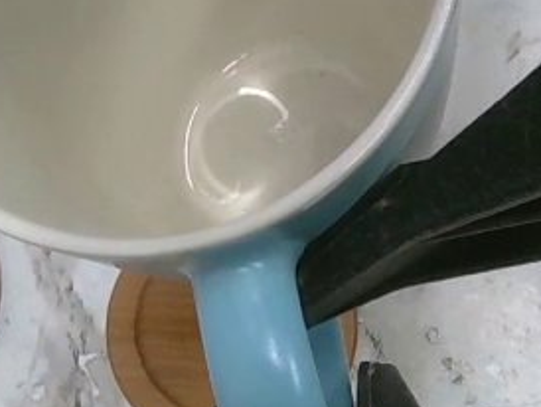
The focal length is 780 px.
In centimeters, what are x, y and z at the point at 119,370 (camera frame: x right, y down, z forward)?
(-5.3, 5.9, 27.7)

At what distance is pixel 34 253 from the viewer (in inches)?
11.50

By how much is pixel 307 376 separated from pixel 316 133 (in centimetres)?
7.8

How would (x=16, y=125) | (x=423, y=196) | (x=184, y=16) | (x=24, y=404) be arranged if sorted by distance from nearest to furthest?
(x=423, y=196)
(x=16, y=125)
(x=184, y=16)
(x=24, y=404)

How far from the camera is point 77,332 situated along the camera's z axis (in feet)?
0.937

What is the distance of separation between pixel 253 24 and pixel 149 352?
0.149 m

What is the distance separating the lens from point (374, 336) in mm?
287

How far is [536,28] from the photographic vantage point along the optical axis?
0.318 metres

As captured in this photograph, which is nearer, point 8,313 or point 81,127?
point 81,127

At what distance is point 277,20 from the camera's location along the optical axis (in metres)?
0.165

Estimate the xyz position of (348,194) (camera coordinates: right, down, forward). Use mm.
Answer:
(11, -1, 104)

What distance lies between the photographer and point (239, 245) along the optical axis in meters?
0.101

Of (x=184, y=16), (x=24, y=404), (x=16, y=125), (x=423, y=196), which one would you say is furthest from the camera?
(x=24, y=404)

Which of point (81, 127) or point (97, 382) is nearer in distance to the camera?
point (81, 127)

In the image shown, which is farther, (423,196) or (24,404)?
(24,404)

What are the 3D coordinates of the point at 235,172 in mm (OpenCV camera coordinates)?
(-7, -6, 165)

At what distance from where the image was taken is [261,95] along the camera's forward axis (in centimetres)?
17.0

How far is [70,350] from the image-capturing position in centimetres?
28.4

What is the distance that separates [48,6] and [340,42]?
0.057 meters

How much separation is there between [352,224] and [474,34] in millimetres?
235

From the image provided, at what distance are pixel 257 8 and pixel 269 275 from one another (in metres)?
0.078

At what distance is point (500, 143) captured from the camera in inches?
3.48

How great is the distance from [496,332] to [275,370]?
0.210 m
